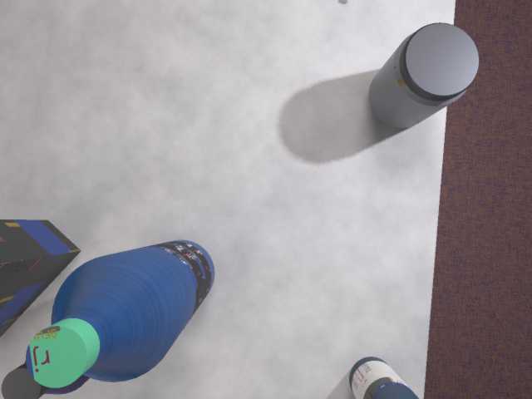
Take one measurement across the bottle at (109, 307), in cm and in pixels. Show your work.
Real size: about 8.4 cm
Endpoints: (67, 278), (169, 348)
Apparent size = sqrt((169 - 67)^2 + (348 - 278)^2) = 124 px
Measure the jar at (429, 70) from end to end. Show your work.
Real size: about 13.4 cm
Endpoints: (380, 119), (466, 34)
Apparent size = sqrt((466 - 380)^2 + (119 - 34)^2) = 121 px
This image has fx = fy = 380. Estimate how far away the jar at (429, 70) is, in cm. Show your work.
Depth = focal length * real size / apparent size = 380 * 13.4 / 121 = 42.1 cm
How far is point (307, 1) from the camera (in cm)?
52.7
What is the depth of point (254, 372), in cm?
49.5
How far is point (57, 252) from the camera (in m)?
0.44
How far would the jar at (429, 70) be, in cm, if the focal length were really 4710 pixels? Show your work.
Depth = focal length * real size / apparent size = 4710 * 13.4 / 121 = 521.6 cm
